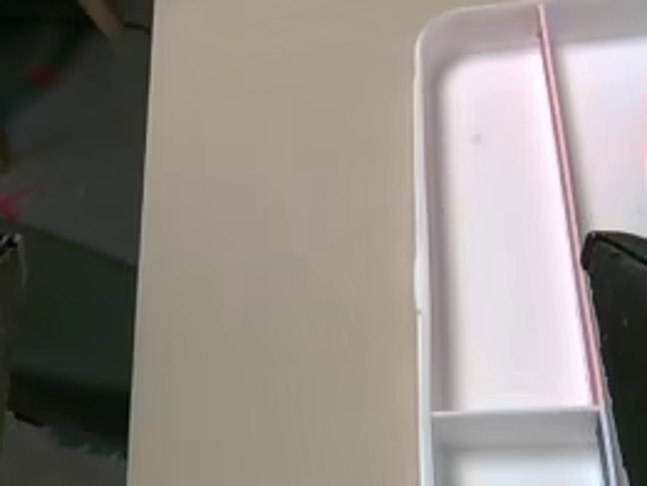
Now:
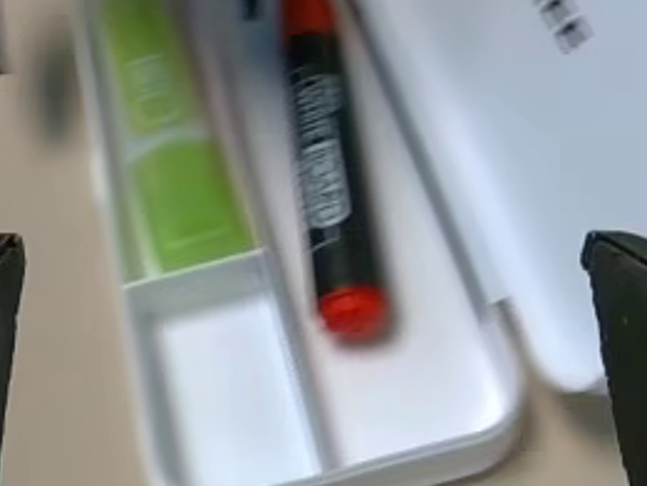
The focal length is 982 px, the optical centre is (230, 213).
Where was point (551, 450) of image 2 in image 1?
out of view
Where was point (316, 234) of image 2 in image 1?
out of view
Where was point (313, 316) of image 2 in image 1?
out of view
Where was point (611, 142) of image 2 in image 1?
out of view
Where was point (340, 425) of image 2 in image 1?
out of view
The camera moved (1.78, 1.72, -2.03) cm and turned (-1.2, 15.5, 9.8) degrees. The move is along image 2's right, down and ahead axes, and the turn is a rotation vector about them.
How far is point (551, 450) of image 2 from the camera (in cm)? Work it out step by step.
In image 1: out of view, so can't triangulate
Depth ≈ 21.0 cm
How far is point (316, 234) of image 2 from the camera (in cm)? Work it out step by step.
In image 1: out of view, so can't triangulate
Depth ≈ 23.4 cm
